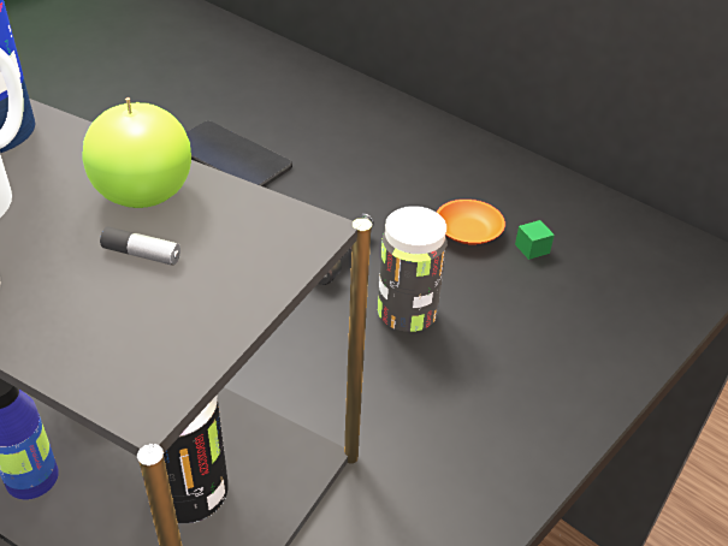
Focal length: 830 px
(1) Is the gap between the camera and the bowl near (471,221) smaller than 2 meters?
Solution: Yes
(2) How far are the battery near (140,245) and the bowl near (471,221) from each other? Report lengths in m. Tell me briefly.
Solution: It's about 0.538 meters.
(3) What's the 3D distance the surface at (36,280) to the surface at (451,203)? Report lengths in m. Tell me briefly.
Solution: It's about 0.575 meters.
